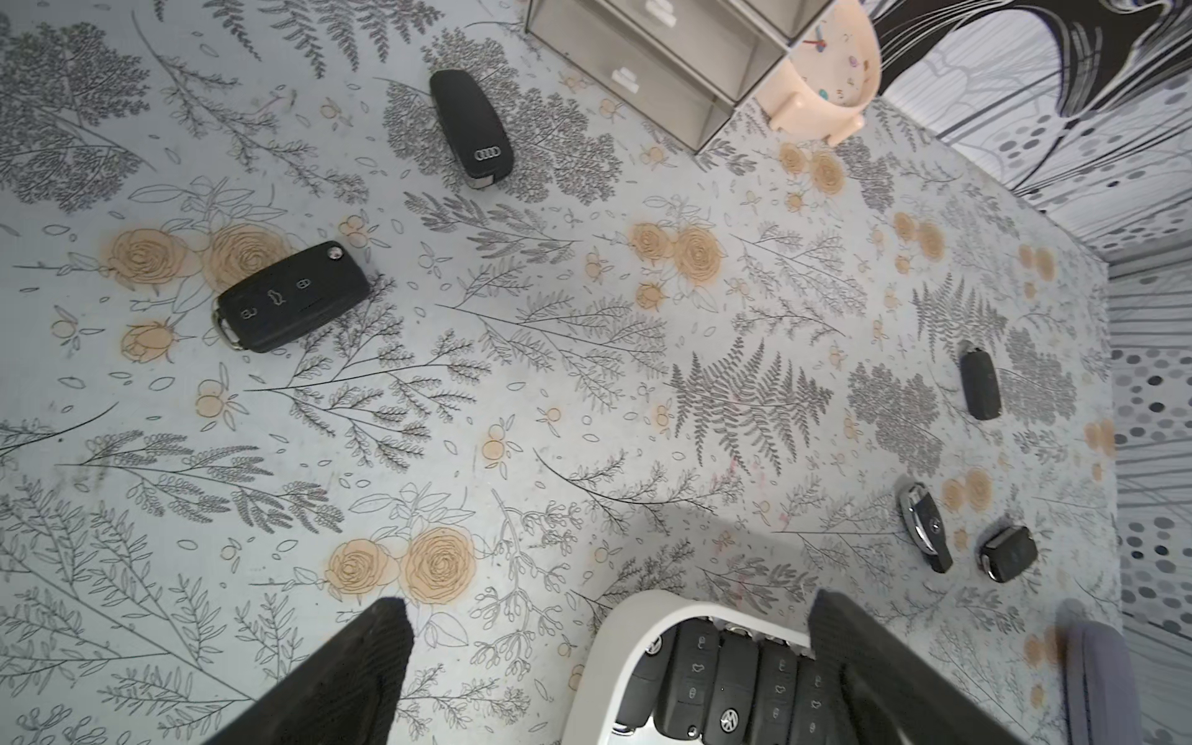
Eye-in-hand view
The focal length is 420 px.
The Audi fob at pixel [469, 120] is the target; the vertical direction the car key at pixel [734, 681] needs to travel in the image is up.
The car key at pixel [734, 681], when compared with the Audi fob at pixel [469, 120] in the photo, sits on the right.
